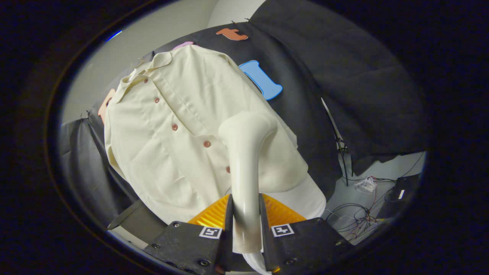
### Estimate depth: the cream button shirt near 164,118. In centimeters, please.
Approximately 22.4 cm.

